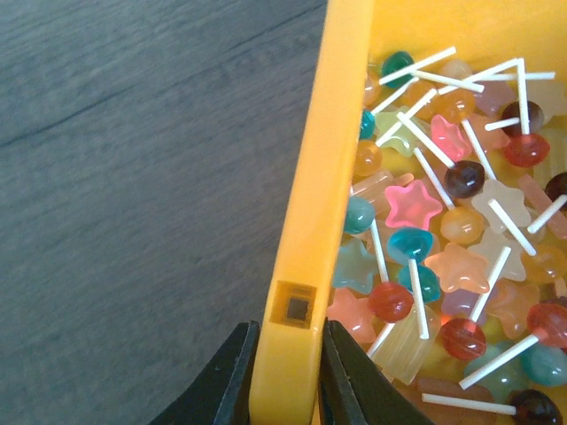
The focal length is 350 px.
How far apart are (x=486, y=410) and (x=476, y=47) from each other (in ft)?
0.449

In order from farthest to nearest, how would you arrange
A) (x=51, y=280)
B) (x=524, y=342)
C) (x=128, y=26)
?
(x=128, y=26) → (x=51, y=280) → (x=524, y=342)

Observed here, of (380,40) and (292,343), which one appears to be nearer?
(292,343)

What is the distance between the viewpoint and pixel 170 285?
0.135m

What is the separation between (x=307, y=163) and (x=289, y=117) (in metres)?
0.090

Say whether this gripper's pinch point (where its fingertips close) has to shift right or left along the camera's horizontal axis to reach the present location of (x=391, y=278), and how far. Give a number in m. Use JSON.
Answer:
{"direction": "right", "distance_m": 0.037}

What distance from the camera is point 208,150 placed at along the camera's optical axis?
0.152m

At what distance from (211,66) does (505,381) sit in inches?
6.91

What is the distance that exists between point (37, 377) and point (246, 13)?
7.18 inches

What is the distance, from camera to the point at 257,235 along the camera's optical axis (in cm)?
14.1

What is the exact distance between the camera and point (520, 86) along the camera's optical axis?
135 mm

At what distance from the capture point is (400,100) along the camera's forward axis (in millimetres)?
143

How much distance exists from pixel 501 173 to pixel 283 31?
0.119 m

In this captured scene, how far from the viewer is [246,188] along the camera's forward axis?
0.147 metres

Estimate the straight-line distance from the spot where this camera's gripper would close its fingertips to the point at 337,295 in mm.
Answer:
31

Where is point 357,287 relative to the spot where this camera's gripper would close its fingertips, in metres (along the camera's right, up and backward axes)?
(0.024, 0.010, -0.026)

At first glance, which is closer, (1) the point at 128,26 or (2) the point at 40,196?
(2) the point at 40,196

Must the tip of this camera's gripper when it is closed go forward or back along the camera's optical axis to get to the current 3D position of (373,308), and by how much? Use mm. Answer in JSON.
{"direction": "forward", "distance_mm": 23}

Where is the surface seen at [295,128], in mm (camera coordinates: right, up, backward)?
(4, 39, -155)

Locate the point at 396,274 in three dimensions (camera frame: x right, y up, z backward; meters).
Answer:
(0.039, -0.021, -0.123)

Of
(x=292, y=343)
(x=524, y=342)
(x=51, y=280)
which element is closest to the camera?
(x=292, y=343)

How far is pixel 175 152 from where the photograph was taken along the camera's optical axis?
0.497ft

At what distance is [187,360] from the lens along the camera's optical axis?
128mm

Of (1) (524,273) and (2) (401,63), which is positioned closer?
(1) (524,273)

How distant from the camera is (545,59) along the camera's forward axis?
14.0cm

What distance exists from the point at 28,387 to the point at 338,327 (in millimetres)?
120

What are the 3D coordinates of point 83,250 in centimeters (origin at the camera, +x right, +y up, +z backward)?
(-8.3, -1.4, -14.0)
